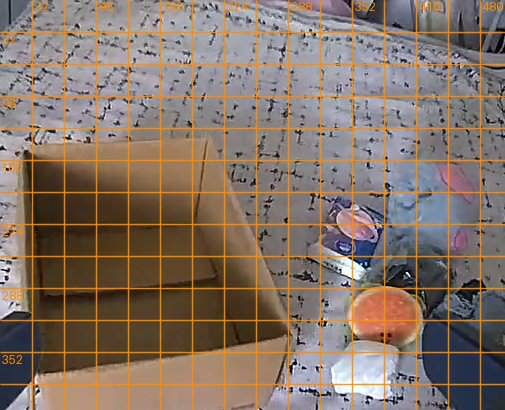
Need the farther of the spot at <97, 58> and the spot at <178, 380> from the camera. The spot at <97, 58>.
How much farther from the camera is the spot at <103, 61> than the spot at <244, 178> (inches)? Approx. 4.8 inches.
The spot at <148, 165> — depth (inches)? Approx. 18.2 inches.
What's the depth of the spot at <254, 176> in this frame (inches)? Approx. 23.0 inches.
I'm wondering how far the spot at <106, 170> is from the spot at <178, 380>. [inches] Approx. 7.6 inches.
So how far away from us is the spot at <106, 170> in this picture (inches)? Approx. 17.9 inches.
